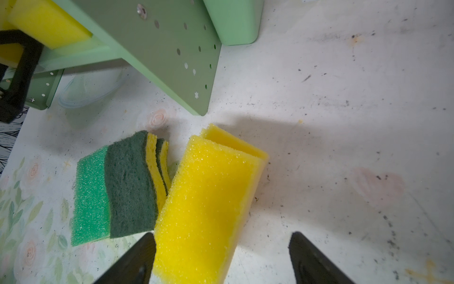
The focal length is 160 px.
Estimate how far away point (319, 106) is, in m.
0.176
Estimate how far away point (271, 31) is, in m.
0.219
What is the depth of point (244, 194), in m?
0.121
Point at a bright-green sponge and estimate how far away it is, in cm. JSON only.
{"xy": [89, 196], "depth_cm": 22.5}
